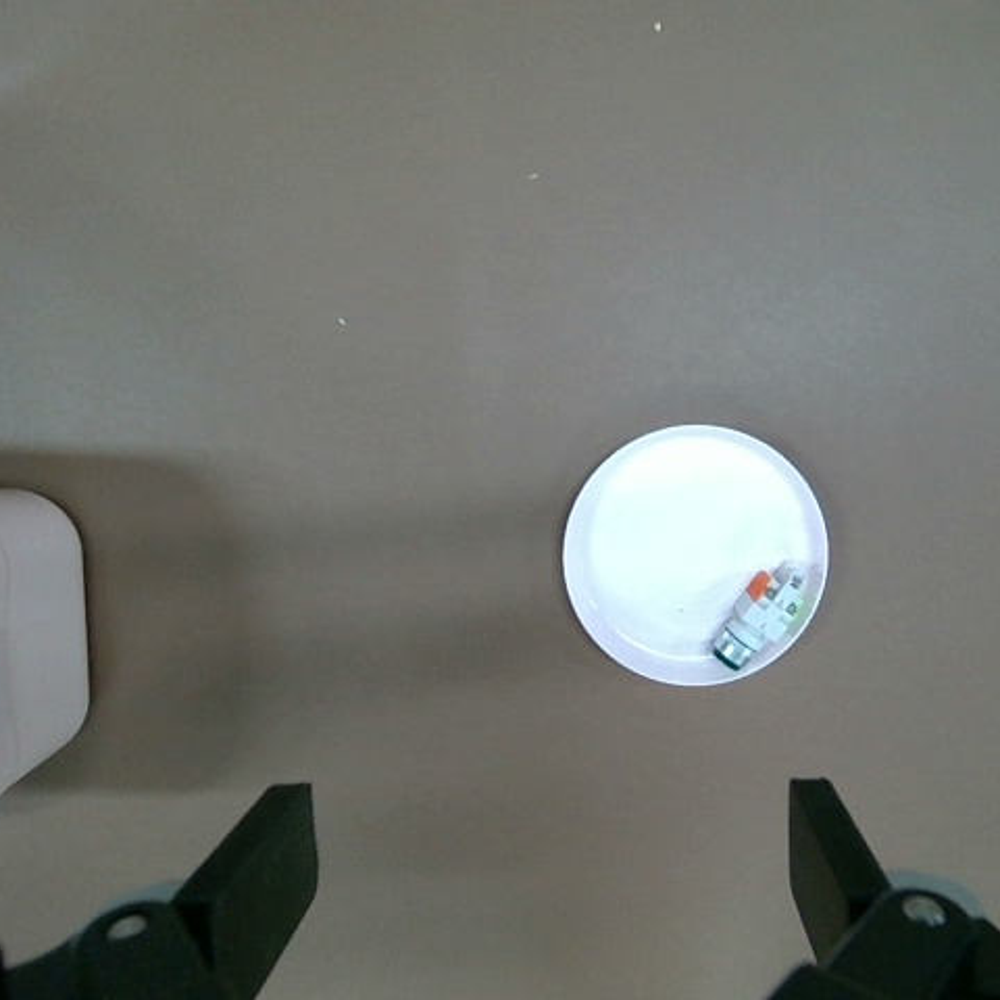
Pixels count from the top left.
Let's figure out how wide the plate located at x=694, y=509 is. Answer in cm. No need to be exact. 19 centimetres
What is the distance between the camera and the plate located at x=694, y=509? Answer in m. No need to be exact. 0.57 metres
